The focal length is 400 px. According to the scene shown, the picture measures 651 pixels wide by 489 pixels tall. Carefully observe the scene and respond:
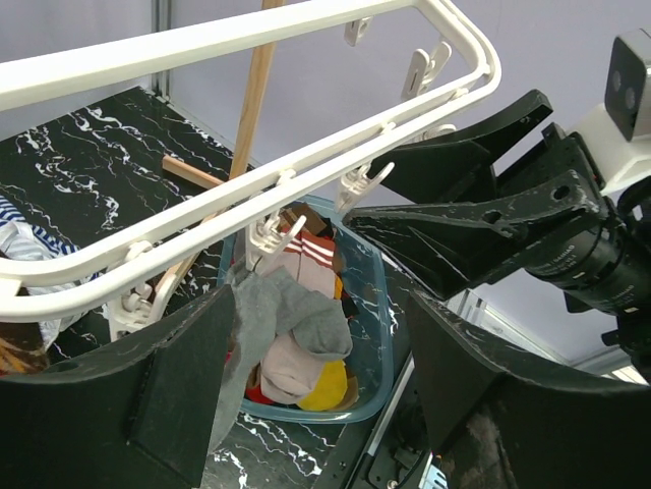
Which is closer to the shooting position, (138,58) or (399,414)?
(138,58)

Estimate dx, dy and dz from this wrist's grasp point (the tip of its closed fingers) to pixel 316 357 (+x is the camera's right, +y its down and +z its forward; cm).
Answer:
(-1.2, 12.9, 39.3)

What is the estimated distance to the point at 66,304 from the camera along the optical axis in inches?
5.00

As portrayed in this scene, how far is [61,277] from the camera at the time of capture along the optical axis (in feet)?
0.432

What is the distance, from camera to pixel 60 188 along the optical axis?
2.039 feet

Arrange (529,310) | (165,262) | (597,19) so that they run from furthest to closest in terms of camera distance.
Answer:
1. (529,310)
2. (597,19)
3. (165,262)

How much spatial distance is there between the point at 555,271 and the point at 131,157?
0.698m

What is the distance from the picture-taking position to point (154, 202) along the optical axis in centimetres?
66.6

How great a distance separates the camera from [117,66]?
6.59 inches

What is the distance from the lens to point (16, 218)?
0.524m

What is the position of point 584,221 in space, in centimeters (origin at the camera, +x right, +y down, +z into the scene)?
(11.9, -1.2, 18.1)

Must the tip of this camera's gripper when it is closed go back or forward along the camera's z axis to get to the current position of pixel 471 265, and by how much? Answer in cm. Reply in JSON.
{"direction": "forward", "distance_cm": 7.2}

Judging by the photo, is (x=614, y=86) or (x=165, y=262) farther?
(x=614, y=86)

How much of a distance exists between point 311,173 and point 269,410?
0.360 m

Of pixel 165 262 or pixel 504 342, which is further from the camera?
pixel 165 262

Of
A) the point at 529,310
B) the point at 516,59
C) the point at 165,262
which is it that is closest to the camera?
the point at 165,262

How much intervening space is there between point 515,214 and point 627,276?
0.104 meters

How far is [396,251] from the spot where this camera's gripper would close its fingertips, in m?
0.094

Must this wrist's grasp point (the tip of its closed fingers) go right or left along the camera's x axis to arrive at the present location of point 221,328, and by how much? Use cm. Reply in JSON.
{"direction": "left", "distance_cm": 3.3}

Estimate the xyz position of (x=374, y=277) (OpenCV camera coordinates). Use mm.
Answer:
(81, 50, 674)

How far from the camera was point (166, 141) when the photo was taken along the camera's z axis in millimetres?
754

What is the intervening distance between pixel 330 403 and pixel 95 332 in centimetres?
32.6

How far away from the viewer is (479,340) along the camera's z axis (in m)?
0.095

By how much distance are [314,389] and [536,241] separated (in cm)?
40.5

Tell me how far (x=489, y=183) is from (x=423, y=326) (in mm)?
160

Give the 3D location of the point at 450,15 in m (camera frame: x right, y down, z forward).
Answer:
(0.082, -0.155, 0.263)

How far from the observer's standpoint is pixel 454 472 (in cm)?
9.8
